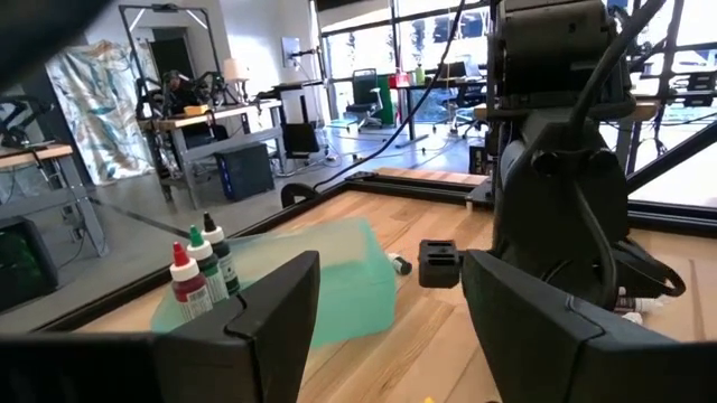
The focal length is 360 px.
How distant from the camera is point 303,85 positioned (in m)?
4.078

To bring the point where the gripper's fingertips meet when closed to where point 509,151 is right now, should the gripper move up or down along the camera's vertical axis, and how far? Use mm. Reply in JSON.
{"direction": "up", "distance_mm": 51}

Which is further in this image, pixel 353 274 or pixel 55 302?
pixel 55 302

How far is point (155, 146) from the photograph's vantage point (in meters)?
3.530

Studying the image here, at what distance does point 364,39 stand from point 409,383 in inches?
209.13

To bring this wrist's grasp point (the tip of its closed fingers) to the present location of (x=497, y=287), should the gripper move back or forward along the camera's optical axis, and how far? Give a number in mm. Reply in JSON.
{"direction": "back", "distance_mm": 27}

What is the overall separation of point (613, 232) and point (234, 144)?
356.8 cm

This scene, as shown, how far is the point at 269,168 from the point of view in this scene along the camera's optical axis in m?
3.569

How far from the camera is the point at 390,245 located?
1.931 feet

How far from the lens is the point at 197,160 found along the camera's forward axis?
10.842ft

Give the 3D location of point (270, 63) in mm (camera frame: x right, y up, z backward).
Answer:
(-1124, 1767, -4505)

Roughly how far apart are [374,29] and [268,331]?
543.8 cm

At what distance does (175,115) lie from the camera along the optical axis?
3263 mm

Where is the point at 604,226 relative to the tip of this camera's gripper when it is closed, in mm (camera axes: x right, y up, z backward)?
(115, 8, -75)

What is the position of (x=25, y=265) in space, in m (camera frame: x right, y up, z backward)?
(-2.044, -0.371, -2.188)

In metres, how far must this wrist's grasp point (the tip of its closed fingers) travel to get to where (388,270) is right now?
0.298

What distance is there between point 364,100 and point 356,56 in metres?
0.613

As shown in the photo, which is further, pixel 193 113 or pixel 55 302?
pixel 193 113

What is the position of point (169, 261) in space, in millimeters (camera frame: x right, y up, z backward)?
(-1298, -383, -2453)

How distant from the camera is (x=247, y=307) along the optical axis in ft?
0.228

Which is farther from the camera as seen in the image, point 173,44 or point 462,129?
point 462,129

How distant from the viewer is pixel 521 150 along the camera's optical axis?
0.654 feet

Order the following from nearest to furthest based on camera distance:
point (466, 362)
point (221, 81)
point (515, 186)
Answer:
point (515, 186) → point (466, 362) → point (221, 81)

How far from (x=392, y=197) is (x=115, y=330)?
53.6 cm

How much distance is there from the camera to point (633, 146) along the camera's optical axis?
1.661 meters

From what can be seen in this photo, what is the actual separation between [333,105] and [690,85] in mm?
4148

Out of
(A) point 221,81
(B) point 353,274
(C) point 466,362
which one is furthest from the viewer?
(A) point 221,81
